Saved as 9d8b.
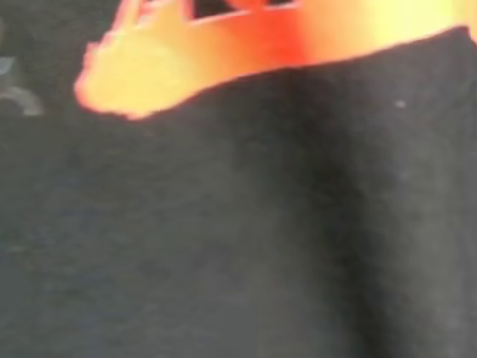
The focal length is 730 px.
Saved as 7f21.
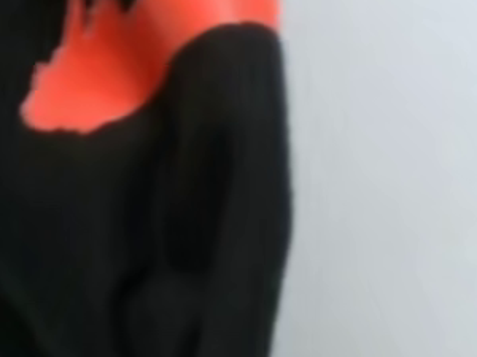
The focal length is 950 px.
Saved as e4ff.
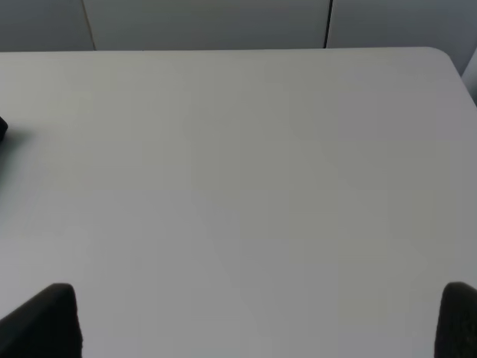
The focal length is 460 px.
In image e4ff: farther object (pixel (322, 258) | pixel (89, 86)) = Pixel (89, 86).
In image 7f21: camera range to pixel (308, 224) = 50 centimeters.
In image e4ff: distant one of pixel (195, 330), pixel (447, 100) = Pixel (447, 100).
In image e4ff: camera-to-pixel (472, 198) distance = 48 centimeters.
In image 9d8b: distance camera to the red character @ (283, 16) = 10 centimeters.
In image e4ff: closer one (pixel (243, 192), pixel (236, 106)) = Pixel (243, 192).
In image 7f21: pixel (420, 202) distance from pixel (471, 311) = 6 centimeters.
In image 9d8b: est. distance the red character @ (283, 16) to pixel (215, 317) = 5 centimeters.
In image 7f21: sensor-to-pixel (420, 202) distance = 47 centimeters.
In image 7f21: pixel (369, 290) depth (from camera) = 50 centimeters.
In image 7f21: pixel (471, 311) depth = 49 centimeters.
